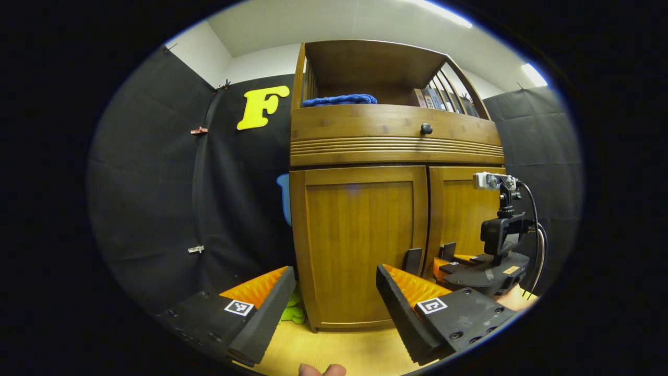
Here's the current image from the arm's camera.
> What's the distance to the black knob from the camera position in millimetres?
~275 mm.
